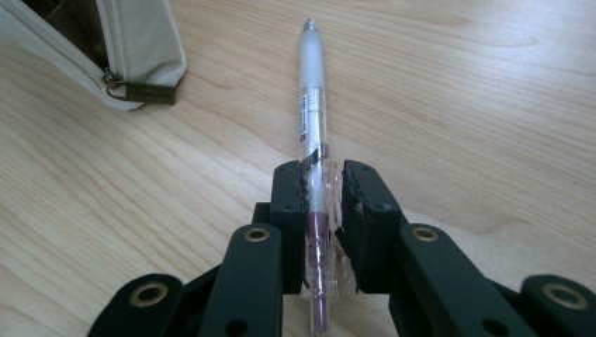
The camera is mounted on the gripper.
<question>Estimate the true distance between the spot at pixel x=110, y=225 and the open pencil case at pixel x=132, y=42. Measure in mm.</question>
<answer>76 mm</answer>
<question>Estimate the true distance between the spot at pixel x=501, y=68 and the spot at pixel x=139, y=261. Measure in mm.</question>
<answer>179 mm</answer>
<question>Estimate the true distance between the spot at pixel x=72, y=31 and the spot at pixel x=464, y=73. Measure in mm.</question>
<answer>170 mm</answer>
<question>Estimate the true distance between the spot at pixel x=122, y=68 and the spot at pixel x=565, y=238. Measure in mm.</question>
<answer>183 mm</answer>
